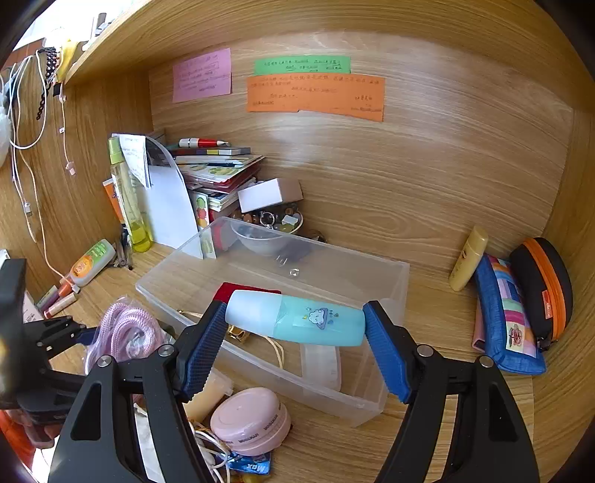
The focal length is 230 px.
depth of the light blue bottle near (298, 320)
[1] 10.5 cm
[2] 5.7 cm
1
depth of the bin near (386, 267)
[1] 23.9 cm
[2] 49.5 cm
1
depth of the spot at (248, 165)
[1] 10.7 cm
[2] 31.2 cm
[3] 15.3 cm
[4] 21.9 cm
2
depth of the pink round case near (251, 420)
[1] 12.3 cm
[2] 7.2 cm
1
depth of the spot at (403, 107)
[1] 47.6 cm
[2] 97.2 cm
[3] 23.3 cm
3
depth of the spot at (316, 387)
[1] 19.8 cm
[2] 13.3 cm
2
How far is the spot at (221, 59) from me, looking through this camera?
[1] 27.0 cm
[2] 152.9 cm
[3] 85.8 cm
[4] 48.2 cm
1
